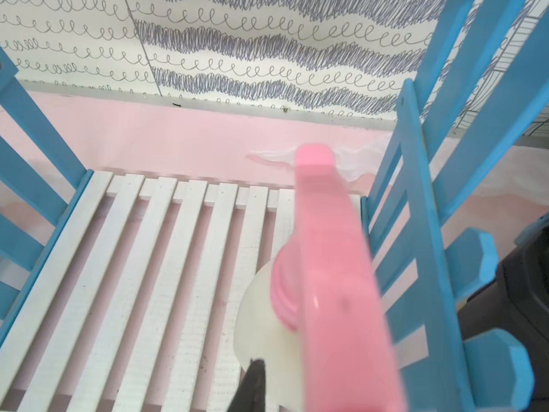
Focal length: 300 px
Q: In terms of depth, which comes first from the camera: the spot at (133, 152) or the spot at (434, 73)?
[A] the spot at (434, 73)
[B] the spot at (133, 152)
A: [A] the spot at (434, 73)
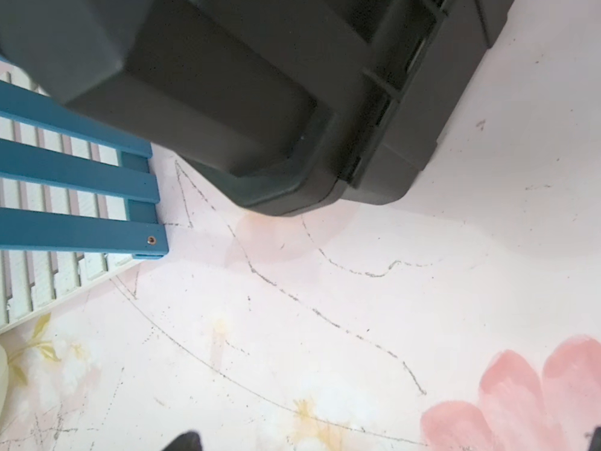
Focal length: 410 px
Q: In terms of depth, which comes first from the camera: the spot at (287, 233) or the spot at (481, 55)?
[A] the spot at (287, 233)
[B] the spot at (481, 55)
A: [B] the spot at (481, 55)
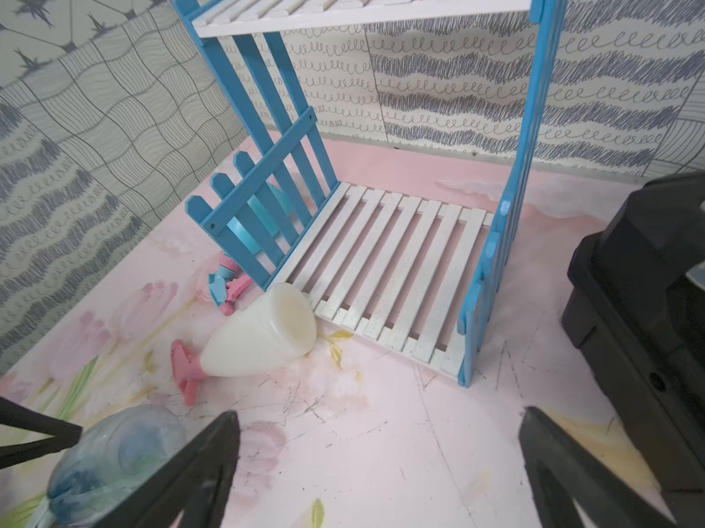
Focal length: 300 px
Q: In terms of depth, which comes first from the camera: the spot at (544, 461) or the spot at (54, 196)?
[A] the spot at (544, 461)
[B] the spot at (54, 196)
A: [A] the spot at (544, 461)
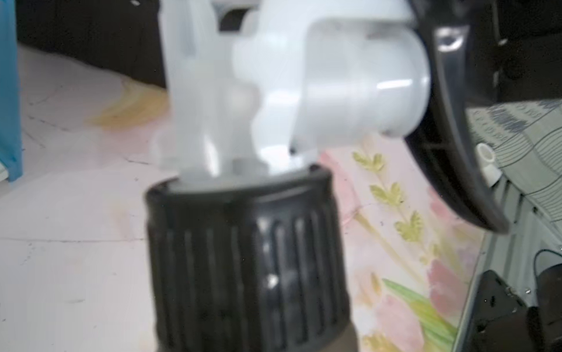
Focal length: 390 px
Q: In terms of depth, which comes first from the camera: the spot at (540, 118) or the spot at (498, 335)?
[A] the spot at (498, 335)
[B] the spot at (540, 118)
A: [A] the spot at (498, 335)
